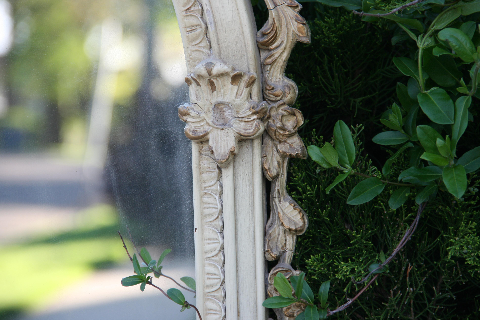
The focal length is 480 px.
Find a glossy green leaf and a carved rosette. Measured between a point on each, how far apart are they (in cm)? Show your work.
Glossy green leaf: at (460, 120), depth ≈ 40.3 cm
Carved rosette: at (222, 109), depth ≈ 46.6 cm
Offset across the image ≈ 20.4 cm
Depth offset = 46.6 − 40.3 = 6.3 cm
Total distance = √(offset across the image² + depth offset²) = √(20.4² + 6.3²) = 21.4 cm
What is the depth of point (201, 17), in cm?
47.5
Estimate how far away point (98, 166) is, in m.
0.54
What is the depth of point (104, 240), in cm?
54.0
